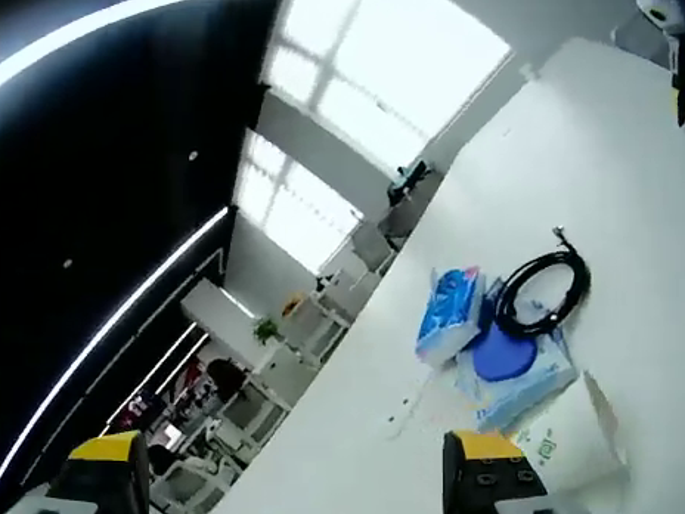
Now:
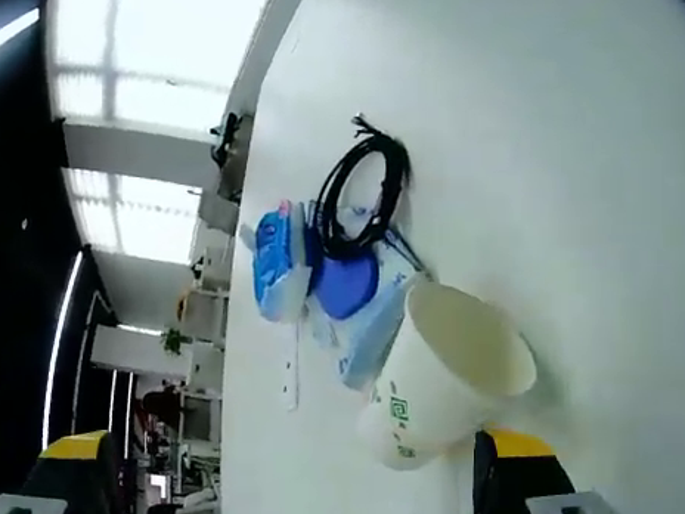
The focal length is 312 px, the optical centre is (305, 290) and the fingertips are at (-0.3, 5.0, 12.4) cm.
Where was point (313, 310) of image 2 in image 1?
[462, 364]
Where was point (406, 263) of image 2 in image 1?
[564, 359]
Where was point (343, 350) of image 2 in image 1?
[483, 404]
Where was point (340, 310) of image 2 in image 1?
[490, 373]
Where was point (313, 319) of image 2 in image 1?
[460, 371]
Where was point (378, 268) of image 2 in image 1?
[537, 353]
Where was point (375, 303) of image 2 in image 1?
[524, 379]
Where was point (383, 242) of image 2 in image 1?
[548, 336]
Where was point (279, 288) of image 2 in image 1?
[444, 334]
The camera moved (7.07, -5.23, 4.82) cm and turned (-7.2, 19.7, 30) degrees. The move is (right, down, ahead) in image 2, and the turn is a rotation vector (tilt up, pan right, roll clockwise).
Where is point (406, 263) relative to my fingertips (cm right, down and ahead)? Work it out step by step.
Match in image 1: (564, 359)
Lens distortion: too large to triangulate
Depth by eye ≈ 22.0 cm
Right of the camera ≈ 7.4 cm
Down from the camera ≈ -2.0 cm
Offset = (right, down, depth) − fingertips = (7.4, -2.0, 22.0) − (-0.3, 5.0, 12.4) = (7.7, -7.0, 9.6) cm
Between the fingers? no
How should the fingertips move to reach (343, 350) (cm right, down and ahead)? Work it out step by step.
Match in image 1: (483, 404)
Lens distortion: large, but it mostly cancels out here
With the camera's turn undone = (483, 404) rotated by (7.2, -19.7, -30) degrees = (380, 288)
Shift in y = 288 − 350 = -62 px
Pixels from centre = 288 − 290 = -2 px
Depth = (focal length × move down − pixels from centre × move ahead) / shift = (312 × (-5.23) − (-2) × 4.82) / (-62) = (-1631.76 − (-9.64)) / (-62) = -1622.12 / (-62) = 26.2 cm
Right of the camera = (x − centre x) × depth / focal length = (343 − 305) × 26.2 / 312 = 3.2 cm
Down from the camera = (y − centre y) × depth / focal length = (350 − 290) × 26.2 / 312 = 5.0 cm
Offset = (right, down, depth) − fingertips = (3.2, 5.0, 26.2) − (-0.3, 5.0, 12.4) = (3.5, 0.0, 13.8) cm
Between the fingers? no
